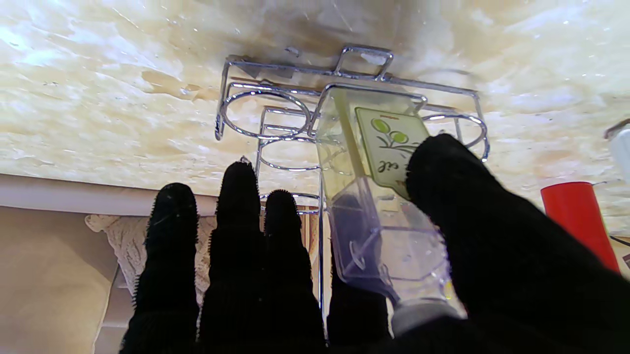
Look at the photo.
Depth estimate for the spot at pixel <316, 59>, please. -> 0.161m
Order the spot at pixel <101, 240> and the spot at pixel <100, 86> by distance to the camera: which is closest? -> the spot at pixel <100, 86>
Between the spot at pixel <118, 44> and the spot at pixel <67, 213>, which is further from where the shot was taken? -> the spot at pixel <67, 213>
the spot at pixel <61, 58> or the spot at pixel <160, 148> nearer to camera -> the spot at pixel <61, 58>
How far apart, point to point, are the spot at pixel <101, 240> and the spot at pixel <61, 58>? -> 0.297m
